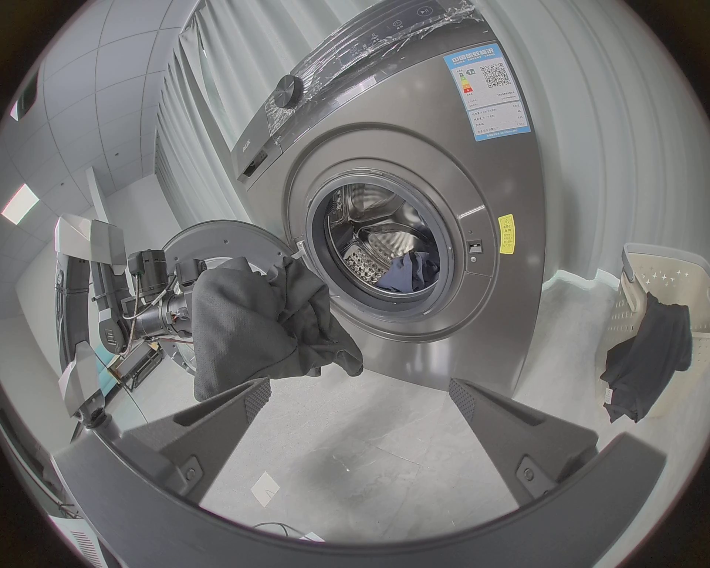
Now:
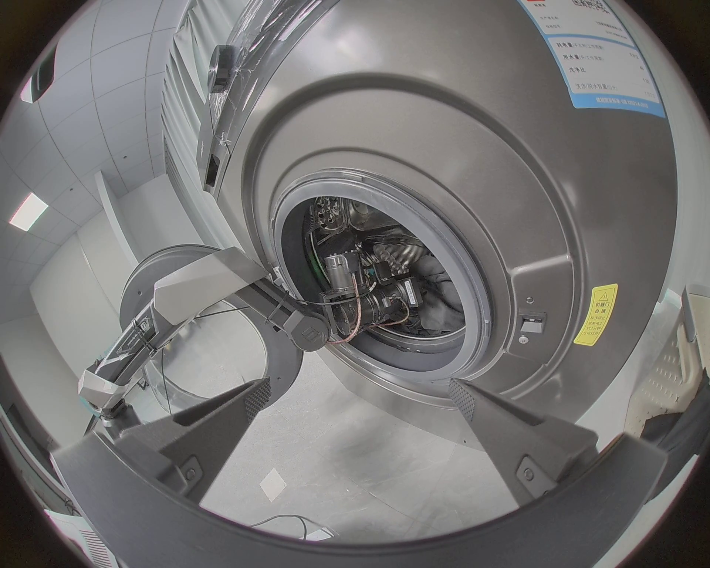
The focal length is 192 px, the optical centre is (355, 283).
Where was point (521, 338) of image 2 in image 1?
[472, 258]
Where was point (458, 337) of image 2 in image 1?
[437, 283]
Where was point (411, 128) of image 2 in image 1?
[408, 152]
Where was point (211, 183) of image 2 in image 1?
[248, 173]
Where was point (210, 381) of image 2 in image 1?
hidden
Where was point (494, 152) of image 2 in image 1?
[443, 162]
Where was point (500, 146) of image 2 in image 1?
[446, 160]
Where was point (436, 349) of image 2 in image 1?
[423, 296]
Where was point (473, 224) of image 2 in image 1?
[436, 195]
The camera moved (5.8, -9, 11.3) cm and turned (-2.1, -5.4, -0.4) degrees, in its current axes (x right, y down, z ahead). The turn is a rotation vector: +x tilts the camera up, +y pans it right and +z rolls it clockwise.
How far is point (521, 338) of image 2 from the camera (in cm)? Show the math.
In image 1: (472, 258)
Lens distortion: too large to triangulate
Estimated depth ~ 12.5 cm
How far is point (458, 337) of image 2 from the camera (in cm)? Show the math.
In image 1: (437, 283)
Lens distortion: too large to triangulate
Estimated depth ~ 25.2 cm
